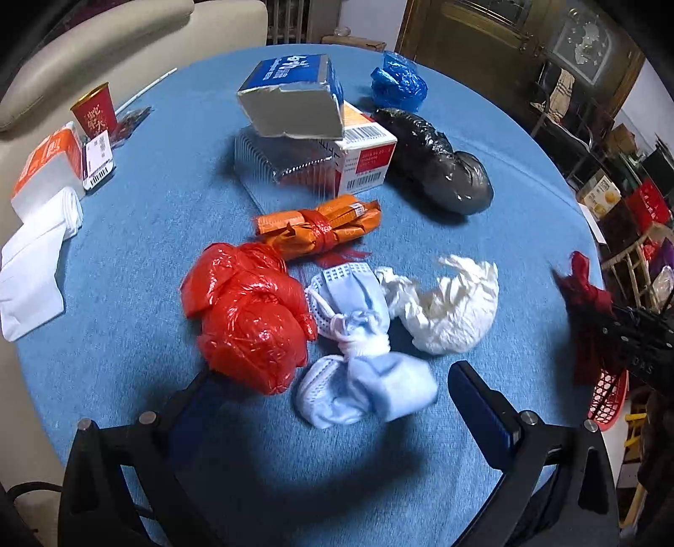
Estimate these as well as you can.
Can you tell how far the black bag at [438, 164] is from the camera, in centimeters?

It's 15.5cm away.

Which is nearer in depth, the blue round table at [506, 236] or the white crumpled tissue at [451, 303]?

Looks like the white crumpled tissue.

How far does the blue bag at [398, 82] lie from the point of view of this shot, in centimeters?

It's 21.1cm away.

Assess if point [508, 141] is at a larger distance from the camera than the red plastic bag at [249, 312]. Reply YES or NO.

YES

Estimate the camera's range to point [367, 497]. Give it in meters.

I'd say 0.102m.

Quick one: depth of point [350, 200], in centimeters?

15.0cm from the camera.

